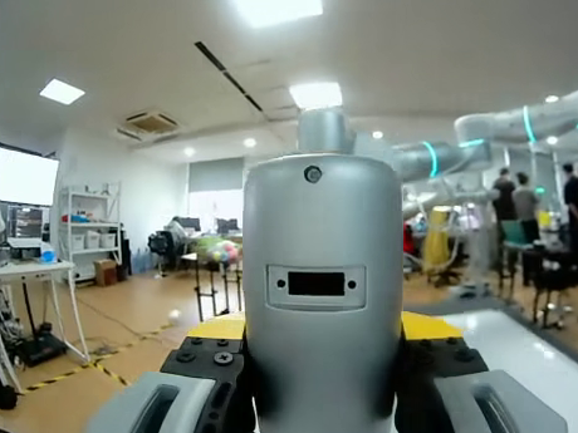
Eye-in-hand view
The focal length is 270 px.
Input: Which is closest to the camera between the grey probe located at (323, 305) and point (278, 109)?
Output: The grey probe located at (323, 305).
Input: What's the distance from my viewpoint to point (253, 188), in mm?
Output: Approx. 81 mm.
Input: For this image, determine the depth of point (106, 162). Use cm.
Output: Approx. 401.8 cm.
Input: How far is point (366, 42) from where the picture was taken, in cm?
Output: Approx. 201.0 cm.
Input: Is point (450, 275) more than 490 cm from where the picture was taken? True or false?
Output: False.
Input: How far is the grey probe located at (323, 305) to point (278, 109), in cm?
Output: Approx. 390.8 cm.
